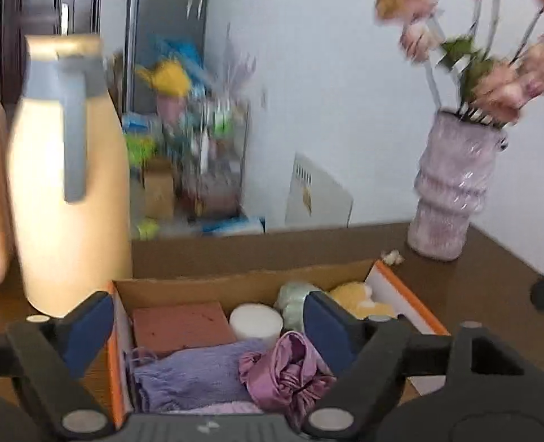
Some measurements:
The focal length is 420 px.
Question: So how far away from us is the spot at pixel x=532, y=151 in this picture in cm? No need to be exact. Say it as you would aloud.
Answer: seventy centimetres

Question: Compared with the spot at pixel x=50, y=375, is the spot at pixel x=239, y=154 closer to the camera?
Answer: no

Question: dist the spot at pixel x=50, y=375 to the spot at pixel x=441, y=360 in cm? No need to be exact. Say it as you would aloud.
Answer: nine centimetres

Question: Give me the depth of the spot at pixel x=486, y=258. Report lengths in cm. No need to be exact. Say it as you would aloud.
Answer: seventy-two centimetres

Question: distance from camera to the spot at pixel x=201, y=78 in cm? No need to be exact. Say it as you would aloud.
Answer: two hundred thirty-one centimetres

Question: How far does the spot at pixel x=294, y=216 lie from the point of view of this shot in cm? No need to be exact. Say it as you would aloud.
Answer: one hundred sixty-eight centimetres

